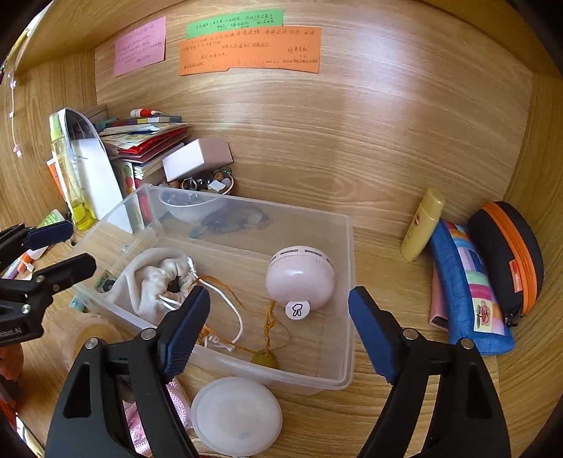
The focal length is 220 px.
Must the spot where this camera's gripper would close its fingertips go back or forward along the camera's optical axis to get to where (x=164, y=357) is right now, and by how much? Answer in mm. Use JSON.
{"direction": "back", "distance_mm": 70}

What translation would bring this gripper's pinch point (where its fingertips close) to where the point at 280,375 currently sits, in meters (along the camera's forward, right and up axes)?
(-0.032, 0.000, -0.037)

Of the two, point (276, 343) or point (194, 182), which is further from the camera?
point (194, 182)

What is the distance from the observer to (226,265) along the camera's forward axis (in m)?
0.25

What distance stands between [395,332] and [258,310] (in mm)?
157

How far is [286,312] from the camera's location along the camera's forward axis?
0.569 feet

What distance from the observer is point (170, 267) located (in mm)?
183

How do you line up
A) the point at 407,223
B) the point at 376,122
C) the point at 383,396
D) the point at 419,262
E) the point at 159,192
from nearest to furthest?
the point at 383,396, the point at 376,122, the point at 159,192, the point at 419,262, the point at 407,223

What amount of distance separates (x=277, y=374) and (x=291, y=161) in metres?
0.26

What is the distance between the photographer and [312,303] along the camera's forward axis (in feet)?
0.58

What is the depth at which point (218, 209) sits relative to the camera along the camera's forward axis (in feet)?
0.78

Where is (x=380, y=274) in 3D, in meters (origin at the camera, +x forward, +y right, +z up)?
(0.249, 0.128, -0.051)

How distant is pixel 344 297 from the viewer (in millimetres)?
149

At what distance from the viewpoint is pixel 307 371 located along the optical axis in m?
0.16

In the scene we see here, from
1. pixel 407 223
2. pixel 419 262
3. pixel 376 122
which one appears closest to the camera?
pixel 376 122

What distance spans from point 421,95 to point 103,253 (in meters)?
0.41

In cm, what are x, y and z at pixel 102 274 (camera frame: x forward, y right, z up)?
(18.3, -19.7, -4.5)

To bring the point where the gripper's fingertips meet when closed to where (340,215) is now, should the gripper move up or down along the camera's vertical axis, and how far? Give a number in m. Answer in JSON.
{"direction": "up", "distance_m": 0.056}

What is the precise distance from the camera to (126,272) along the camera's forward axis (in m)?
0.15

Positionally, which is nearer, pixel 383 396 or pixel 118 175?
pixel 383 396

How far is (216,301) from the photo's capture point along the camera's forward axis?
21.0 centimetres

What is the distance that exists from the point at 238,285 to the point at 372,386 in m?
0.17

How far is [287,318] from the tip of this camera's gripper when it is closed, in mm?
85

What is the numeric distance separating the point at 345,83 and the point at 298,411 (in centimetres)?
33.5

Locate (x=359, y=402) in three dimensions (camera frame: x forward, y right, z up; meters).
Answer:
(0.135, 0.069, -0.143)

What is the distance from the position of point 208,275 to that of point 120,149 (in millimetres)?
192

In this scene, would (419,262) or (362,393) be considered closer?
(362,393)
